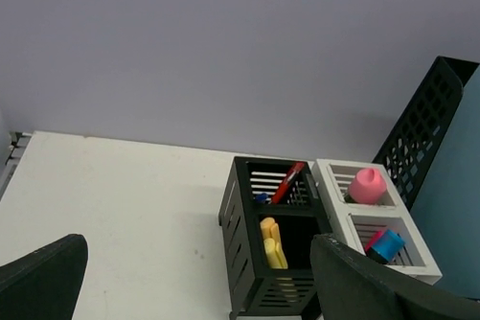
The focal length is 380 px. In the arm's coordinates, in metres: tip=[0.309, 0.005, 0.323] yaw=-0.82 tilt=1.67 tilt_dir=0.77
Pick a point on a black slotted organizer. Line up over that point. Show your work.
Black slotted organizer: pixel (262, 290)
Going straight down, the gripper lands: below the picture
Offset right in the picture ≈ 0.098 m
Offset up in the picture ≈ 0.129 m
Picture right, in the arm's axes = (cos(yaw), sin(yaw)) = (cos(-0.82), sin(-0.82)) = (0.682, -0.731)
Picture up, in the arm's axes = (-sin(yaw), cos(yaw)) = (0.731, 0.682)
Move = offset right × picture right + offset up × picture up = 0.098 × (0.682, -0.731) + 0.129 × (0.731, 0.682) = (0.161, 0.016) m
Goal = tip + move = (0.309, 0.005) + (0.161, 0.016) = (0.470, 0.021) m
Length of the move = √(0.161² + 0.016²) = 0.162 m
Lined up already (within 0.02 m)? 0.162 ≥ 0.02, so no
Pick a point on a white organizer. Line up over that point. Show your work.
White organizer: pixel (355, 221)
Going straight down, the gripper lands: below the picture
Offset right in the picture ≈ 0.222 m
Offset up in the picture ≈ 0.222 m
Picture right, in the arm's axes = (cos(yaw), sin(yaw)) = (cos(-0.82), sin(-0.82)) = (0.682, -0.731)
Picture up, in the arm's axes = (-sin(yaw), cos(yaw)) = (0.731, 0.682)
Move = offset right × picture right + offset up × picture up = 0.222 × (0.682, -0.731) + 0.222 × (0.731, 0.682) = (0.314, -0.011) m
Goal = tip + move = (0.309, 0.005) + (0.314, -0.011) = (0.623, -0.006) m
Length of the move = √(0.314² + (-0.011)²) = 0.314 m
Lined up already (within 0.02 m)? 0.314 ≥ 0.02, so no
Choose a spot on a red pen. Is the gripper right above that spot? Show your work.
Red pen: pixel (298, 167)
Going straight down, the gripper lands: below the picture
Offset right in the picture ≈ 0.151 m
Offset up in the picture ≈ 0.292 m
Picture right, in the arm's axes = (cos(yaw), sin(yaw)) = (cos(-0.82), sin(-0.82)) = (0.682, -0.731)
Picture up, in the arm's axes = (-sin(yaw), cos(yaw)) = (0.731, 0.682)
Move = offset right × picture right + offset up × picture up = 0.151 × (0.682, -0.731) + 0.292 × (0.731, 0.682) = (0.316, 0.089) m
Goal = tip + move = (0.309, 0.005) + (0.316, 0.089) = (0.625, 0.094) m
Length of the move = √(0.316² + 0.089²) = 0.328 m
Lined up (within 0.02 m)? 0.328 ≥ 0.02, so no
